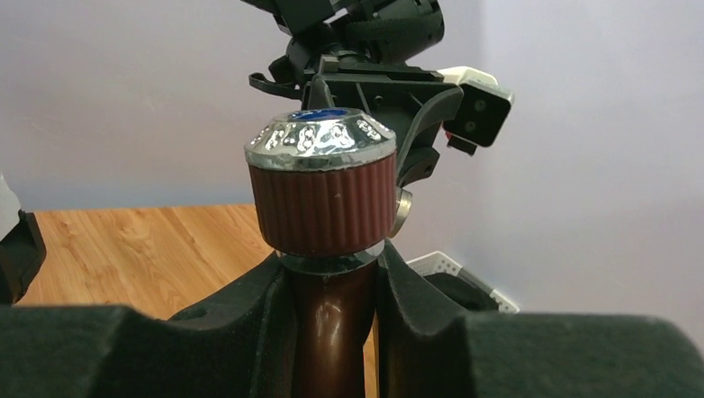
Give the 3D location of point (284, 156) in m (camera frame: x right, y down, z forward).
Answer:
(-0.015, -0.010, 0.089)

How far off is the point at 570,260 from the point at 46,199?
3.020 ft

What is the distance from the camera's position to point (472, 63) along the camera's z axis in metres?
0.848

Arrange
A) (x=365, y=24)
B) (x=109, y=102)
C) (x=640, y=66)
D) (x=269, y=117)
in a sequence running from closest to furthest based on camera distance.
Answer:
(x=365, y=24), (x=109, y=102), (x=640, y=66), (x=269, y=117)

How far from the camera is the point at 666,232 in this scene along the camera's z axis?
25.63 inches

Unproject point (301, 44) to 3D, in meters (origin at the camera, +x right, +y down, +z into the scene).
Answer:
(-0.039, -0.119, 0.296)

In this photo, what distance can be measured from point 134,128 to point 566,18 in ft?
2.689

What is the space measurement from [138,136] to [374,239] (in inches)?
27.08

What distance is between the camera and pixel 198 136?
2.448ft

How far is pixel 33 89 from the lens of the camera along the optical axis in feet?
1.735

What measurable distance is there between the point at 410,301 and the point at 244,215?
2.581 feet

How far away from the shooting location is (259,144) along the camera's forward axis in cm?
9.5

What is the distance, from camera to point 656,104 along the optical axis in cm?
65.2

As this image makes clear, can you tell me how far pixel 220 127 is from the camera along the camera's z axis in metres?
0.770

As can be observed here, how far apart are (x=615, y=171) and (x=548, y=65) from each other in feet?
0.787

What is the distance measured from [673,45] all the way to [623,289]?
16.77 inches

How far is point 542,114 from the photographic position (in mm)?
764

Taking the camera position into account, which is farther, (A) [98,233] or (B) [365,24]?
(A) [98,233]

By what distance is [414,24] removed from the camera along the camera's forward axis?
0.967 feet

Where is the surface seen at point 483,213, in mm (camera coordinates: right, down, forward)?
(287, 32, 840)

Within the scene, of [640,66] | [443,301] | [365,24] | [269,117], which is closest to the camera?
[443,301]

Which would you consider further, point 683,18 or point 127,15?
point 683,18

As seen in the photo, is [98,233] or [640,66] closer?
[98,233]
